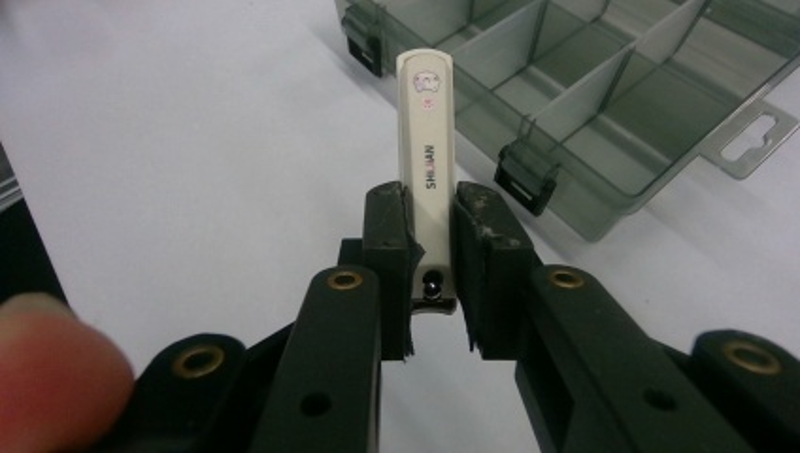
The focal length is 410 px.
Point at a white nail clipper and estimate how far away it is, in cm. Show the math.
Position in the image: (423, 65)
Endpoints: (423, 49), (431, 310)
Apparent size = √((431 − 423)² + (310 − 49)²) = 261 px
Actual size ≈ 6.4 cm
Distance from the camera = focal length × actual size ÷ apparent size = 410 × 6.4 ÷ 261 = 10.1 cm
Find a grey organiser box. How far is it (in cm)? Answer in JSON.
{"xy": [612, 87], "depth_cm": 19.3}
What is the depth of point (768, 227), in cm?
17.7
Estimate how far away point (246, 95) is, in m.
0.23
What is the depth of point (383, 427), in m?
0.15
